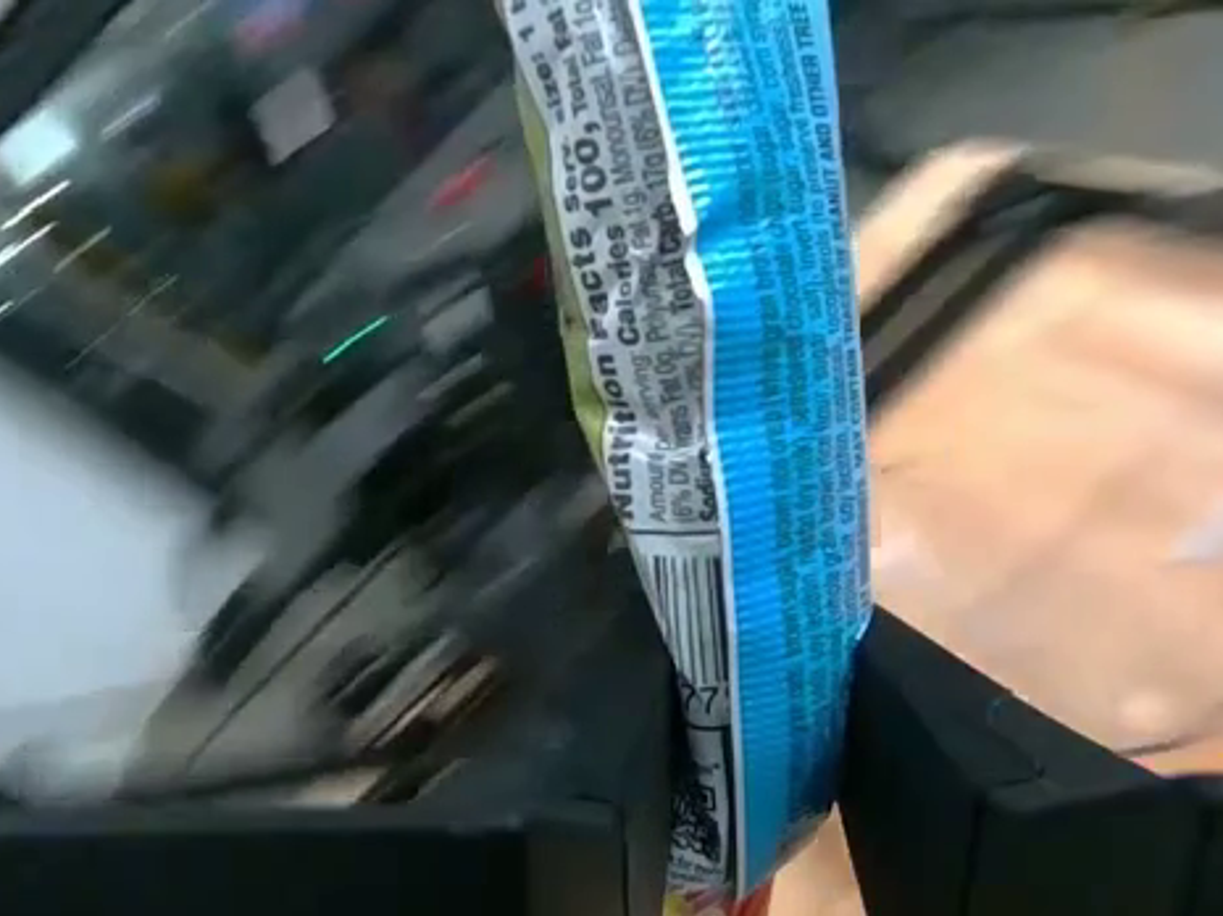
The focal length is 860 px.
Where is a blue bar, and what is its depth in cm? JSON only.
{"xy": [714, 369], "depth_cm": 7.8}
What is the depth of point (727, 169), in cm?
7.6
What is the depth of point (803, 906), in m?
0.383
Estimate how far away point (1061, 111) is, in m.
2.045
